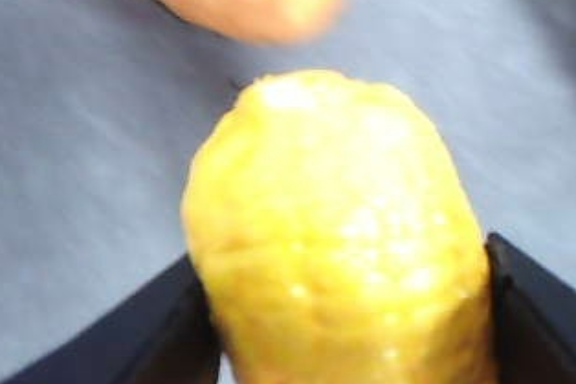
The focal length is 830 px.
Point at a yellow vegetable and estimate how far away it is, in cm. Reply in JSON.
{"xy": [338, 256], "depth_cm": 11.7}
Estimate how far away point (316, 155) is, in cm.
12.1
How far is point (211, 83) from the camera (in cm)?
30.2
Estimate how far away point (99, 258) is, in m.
0.27
